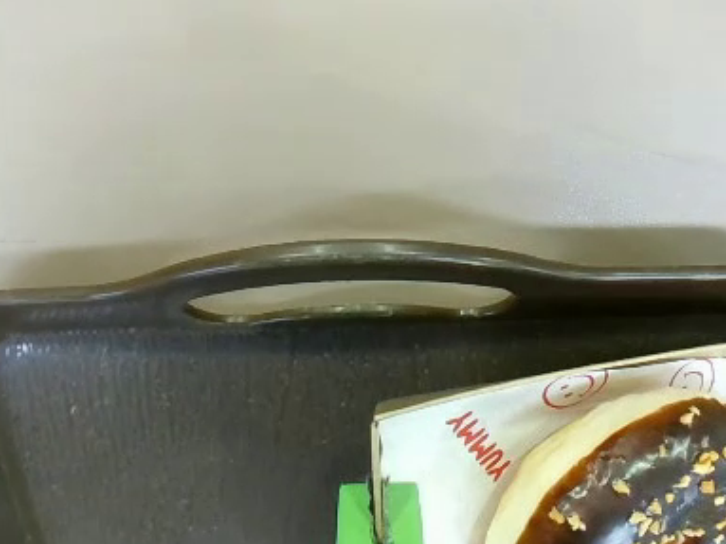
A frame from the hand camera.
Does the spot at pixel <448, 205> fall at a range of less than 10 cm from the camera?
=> No.
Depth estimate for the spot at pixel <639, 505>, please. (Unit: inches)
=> About 5.8 in.
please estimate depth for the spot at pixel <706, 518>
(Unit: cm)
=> About 15.2 cm.
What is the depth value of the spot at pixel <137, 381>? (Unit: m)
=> About 0.196 m.
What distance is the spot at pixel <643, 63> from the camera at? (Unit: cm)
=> About 16.8 cm.
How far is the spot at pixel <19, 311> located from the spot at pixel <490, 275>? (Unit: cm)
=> About 12.4 cm.
